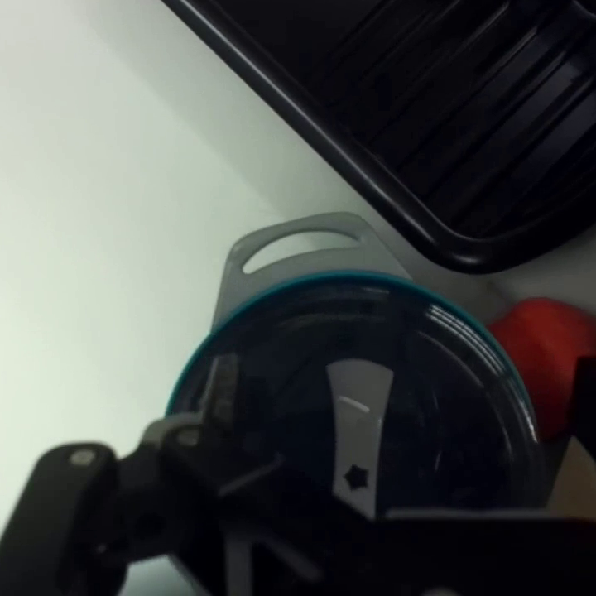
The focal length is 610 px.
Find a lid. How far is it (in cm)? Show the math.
Pixel: (379, 390)
Opposite edges: (233, 316), (544, 481)
Apparent size = sqrt((544 - 233)^2 + (481 - 316)^2) = 352 px
Actual size ≈ 9.9 cm
Distance = focal length * actual size / apparent size = 610 * 9.9 / 352 = 17.2 cm
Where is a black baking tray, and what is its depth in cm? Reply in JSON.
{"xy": [482, 108], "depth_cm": 27.2}
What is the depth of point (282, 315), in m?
0.176
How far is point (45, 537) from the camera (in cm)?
8.9
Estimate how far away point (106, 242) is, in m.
0.269
